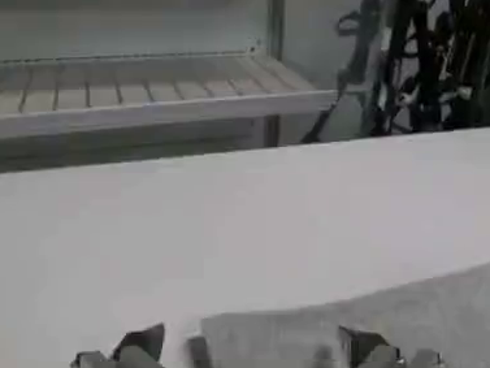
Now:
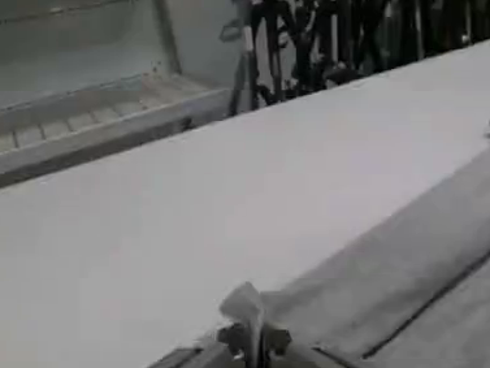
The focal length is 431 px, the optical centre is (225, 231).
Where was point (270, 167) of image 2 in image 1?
[432, 236]
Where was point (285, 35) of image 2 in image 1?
[415, 44]
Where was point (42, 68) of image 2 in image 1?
[133, 21]
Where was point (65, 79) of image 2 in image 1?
[154, 40]
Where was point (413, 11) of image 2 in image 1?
out of view
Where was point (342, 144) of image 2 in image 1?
out of view
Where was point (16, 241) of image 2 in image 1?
[64, 264]
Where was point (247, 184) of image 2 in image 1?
[402, 258]
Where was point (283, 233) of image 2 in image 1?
out of view
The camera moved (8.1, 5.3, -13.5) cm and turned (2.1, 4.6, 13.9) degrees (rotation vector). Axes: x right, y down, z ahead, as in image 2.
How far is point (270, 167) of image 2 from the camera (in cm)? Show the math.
In image 1: (432, 236)
Lens distortion: small
Corrected for the turn = (432, 236) rotated by (-2.1, -4.6, -13.9) degrees = (388, 207)
Disparity in x = 388 − 270 = 118 px
Pixels from centre = 388 − 225 = 163 px
Depth = (focal length × move right − pixels from centre × move ahead) / disparity = (431 × 8.1 − 163 × (-13.5)) / 118 = (3491.1 − (-2200.5)) / 118 = 5691.6 / 118 = 48.2 cm
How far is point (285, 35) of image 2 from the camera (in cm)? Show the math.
In image 1: (415, 44)
Lens distortion: small
Corrected for the turn = (415, 44) rotated by (-2.1, -4.6, -13.9) degrees = (327, 33)
Disparity in x = 327 − 285 = 42 px
Pixels from centre = 327 − 225 = 102 px
Depth = (focal length × move right − pixels from centre × move ahead) / disparity = (431 × 8.1 − 102 × (-13.5)) / 42 = (3491.1 − (-1377)) / 42 = 4868.1 / 42 = 115.9 cm
